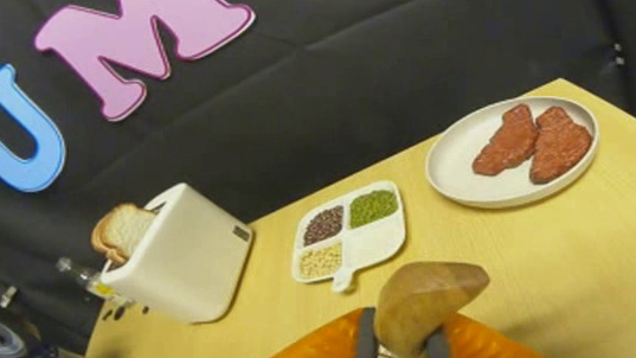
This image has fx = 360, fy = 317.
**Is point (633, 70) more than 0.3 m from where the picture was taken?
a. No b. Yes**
b. Yes

